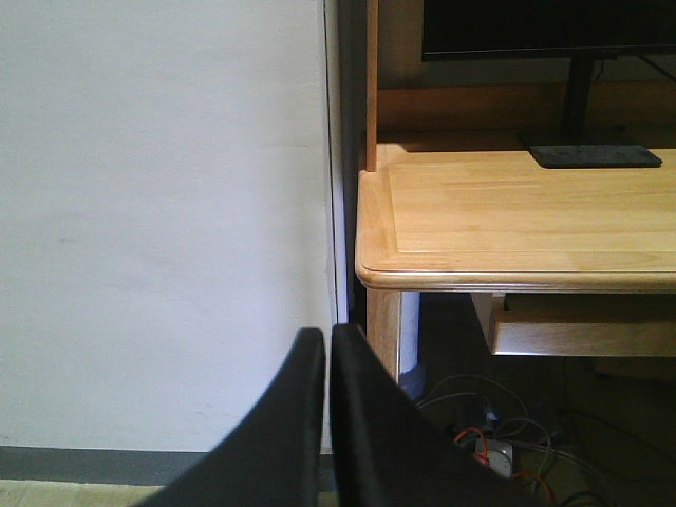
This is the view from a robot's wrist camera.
The estimated depth of the spot at (343, 176) from the camera is 957 mm.
Measured in 3D, the distance from the spot at (134, 402) to the spot at (522, 165) is 882 mm.
In the depth comparison of the spot at (134, 402) and the spot at (597, 143), the closer one is the spot at (597, 143).
Along the camera's viewing axis, the spot at (106, 323) is 986 mm out.
